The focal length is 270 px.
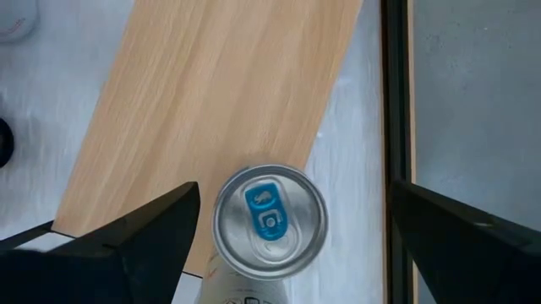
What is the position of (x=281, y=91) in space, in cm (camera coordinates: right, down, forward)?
(1.2, -5.7, 25.5)

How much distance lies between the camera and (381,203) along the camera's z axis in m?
0.31

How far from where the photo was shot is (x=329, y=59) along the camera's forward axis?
0.26m

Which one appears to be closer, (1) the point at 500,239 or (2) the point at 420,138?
(1) the point at 500,239

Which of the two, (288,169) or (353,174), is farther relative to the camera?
(353,174)

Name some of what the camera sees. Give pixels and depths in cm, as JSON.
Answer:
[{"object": "round silver can", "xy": [270, 221], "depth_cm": 12.0}, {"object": "smooth wooden shelf", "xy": [211, 100], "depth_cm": 24.9}]

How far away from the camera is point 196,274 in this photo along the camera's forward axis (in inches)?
9.73

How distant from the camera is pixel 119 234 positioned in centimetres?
6.5

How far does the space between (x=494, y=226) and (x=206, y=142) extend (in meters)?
0.21

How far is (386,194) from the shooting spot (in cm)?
31.0

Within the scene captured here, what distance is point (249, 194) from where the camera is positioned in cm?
12.1

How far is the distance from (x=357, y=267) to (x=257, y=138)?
18.8 centimetres

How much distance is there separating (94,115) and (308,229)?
22.0 centimetres

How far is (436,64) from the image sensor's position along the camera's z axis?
336 millimetres

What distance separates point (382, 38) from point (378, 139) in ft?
0.38

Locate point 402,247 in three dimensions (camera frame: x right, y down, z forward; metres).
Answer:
(0.147, 0.104, 0.300)

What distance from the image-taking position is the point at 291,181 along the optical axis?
0.403 feet

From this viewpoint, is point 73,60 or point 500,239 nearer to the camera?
point 500,239
